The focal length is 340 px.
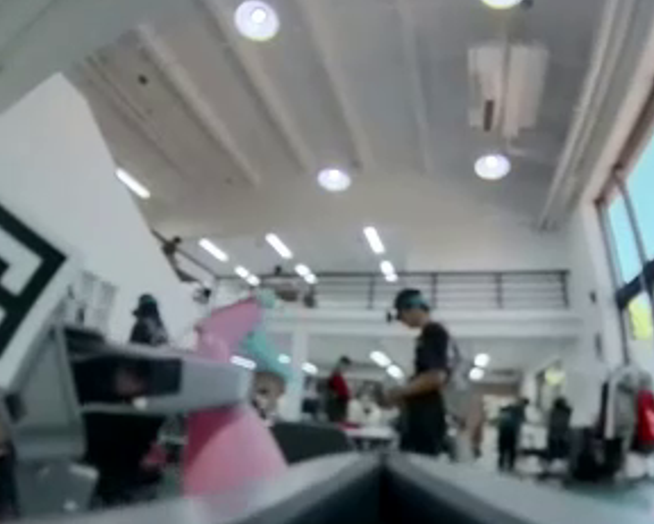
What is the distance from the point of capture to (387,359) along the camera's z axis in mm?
6387

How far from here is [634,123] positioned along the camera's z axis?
3.06 m

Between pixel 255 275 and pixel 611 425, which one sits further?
pixel 255 275

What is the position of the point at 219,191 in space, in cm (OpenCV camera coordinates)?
(-258.0, -167.7, 806.5)

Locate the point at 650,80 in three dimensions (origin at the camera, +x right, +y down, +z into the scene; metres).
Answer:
(3.476, -2.156, 2.524)

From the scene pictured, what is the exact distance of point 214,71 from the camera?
5507 millimetres

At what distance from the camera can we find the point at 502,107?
4.19 meters

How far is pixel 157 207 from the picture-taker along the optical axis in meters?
8.46

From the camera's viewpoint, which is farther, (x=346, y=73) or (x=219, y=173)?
(x=219, y=173)

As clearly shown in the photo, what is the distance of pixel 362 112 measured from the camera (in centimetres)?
579.7

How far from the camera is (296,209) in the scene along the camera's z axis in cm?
723.9

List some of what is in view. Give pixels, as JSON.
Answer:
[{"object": "pink bottle", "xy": [225, 432]}]

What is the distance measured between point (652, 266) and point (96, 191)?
641.6 cm

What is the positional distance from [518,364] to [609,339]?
6.741ft

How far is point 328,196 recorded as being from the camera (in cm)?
712.2

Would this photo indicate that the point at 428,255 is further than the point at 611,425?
Yes

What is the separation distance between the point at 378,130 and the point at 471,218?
7.903ft

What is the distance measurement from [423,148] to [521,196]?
83.80 inches
